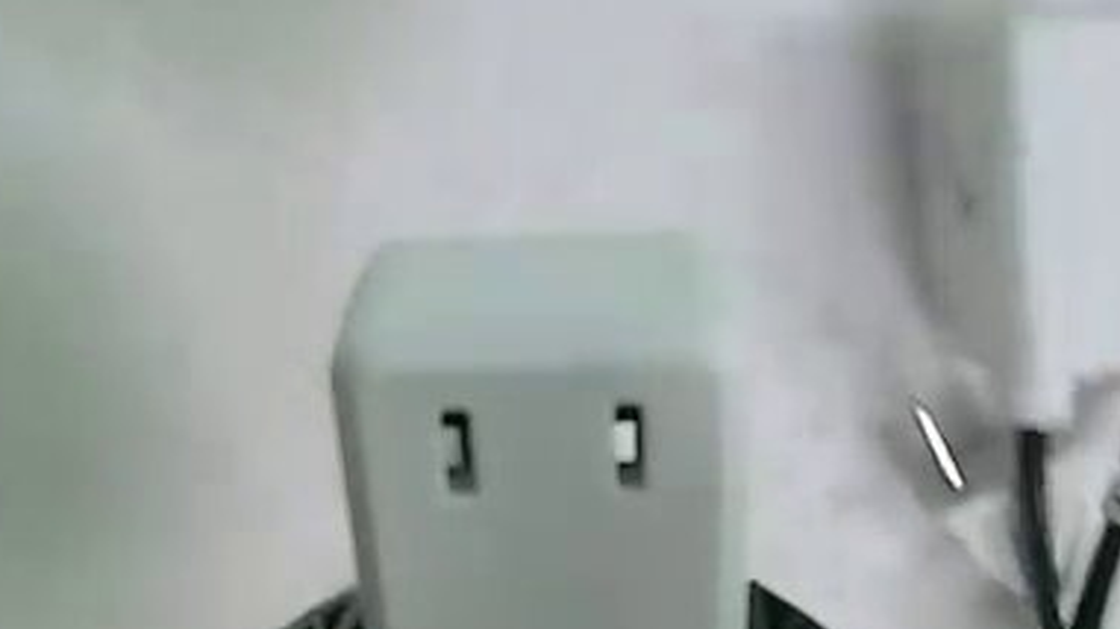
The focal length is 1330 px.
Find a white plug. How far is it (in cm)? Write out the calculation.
Pixel: (536, 407)
Opposite edges: (359, 562), (741, 513)
Apparent size = √((741 - 359)² + (562 - 513)²) = 385 px
Physical size ≈ 3.0 cm
Depth = focal length · physical size / apparent size = 1330 · 3.0 / 385 = 10.4 cm
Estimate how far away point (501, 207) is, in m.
0.190
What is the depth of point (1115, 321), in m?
0.193
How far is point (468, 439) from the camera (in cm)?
9.8
